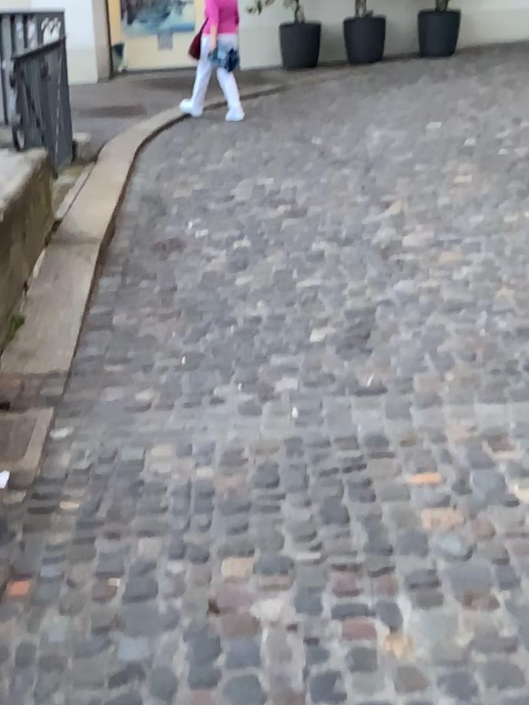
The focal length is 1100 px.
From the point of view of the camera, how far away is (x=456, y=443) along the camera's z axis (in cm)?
373

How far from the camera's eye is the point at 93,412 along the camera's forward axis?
4.20m

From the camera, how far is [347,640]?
2709 mm

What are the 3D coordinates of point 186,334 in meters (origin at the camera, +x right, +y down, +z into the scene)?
(-0.35, -0.08, 4.98)

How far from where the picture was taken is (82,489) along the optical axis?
3574 millimetres

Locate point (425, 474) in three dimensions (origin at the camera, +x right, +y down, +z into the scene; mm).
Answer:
(497, 376, 3523)

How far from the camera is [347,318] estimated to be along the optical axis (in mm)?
5031

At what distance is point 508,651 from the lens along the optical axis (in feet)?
8.66

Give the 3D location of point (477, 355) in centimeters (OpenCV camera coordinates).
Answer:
(85, 1, 451)

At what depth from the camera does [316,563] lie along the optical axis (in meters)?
3.05

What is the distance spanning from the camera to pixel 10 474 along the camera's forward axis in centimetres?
372

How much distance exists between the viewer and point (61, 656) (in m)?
2.71
